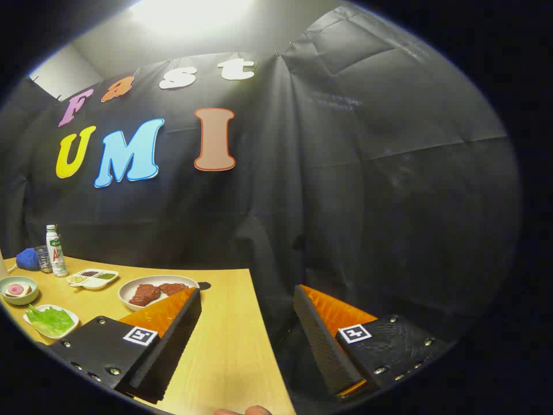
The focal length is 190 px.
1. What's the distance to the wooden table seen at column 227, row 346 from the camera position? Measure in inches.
8.3in
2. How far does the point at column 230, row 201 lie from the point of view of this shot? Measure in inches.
27.3in
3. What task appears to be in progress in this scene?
The task appears to involve handling the food or dishes on a table, although the exact action is not clear.
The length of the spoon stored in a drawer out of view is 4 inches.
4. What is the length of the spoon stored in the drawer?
The spoon stored in the drawer is 4 inches long.
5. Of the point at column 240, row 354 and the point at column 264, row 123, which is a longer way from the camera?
the point at column 264, row 123
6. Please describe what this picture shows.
A fisheye view shows a two-jawed gripper in front of a light wooden table holding several dishes of food and a bottle, with colorful letters reading "Fast UMI" on a black backdrop.
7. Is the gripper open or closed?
The gripper is open.
